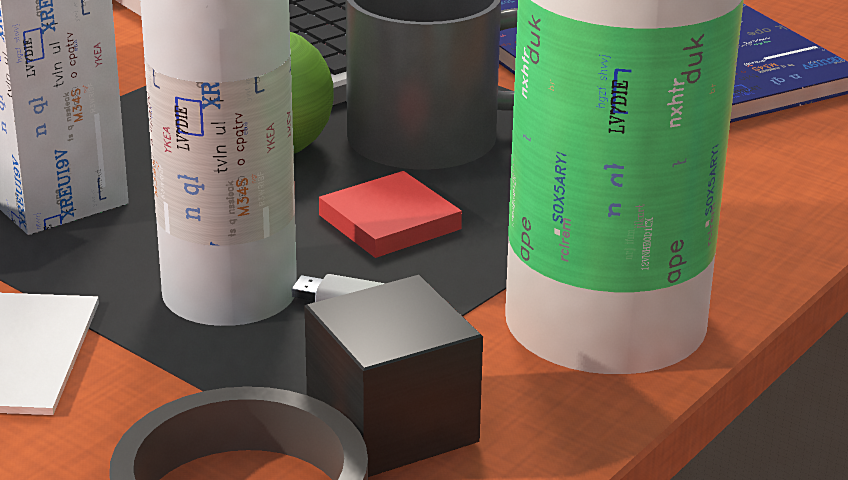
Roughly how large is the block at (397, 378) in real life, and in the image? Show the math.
Actual size ≈ 7.0 cm
Edges: (373, 287), (420, 460)
Size in pixels = √((420 - 373)² + (460 - 287)²) = 179 px
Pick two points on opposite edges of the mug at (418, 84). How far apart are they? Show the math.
Actual size ≈ 7.6 cm
Edges: (347, 84), (497, 84)
Size in pixels = 497 - 347 = 150 px
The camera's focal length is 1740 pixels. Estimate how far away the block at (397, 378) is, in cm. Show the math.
Depth = focal length · actual size / size in pixels = 1740 · 7.0 / 179 = 68.0 cm
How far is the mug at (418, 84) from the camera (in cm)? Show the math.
Depth = focal length · actual size / size in pixels = 1740 · 7.6 / 150 = 88.2 cm
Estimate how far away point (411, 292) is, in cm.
67.9
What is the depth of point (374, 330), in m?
0.655
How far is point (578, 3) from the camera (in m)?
0.649
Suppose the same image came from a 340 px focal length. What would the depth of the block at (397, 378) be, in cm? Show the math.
Depth = focal length · actual size / size in pixels = 340 · 7.0 / 179 = 13.3 cm
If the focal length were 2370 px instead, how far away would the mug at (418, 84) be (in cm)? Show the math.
Depth = focal length · actual size / size in pixels = 2370 · 7.6 / 150 = 120.1 cm
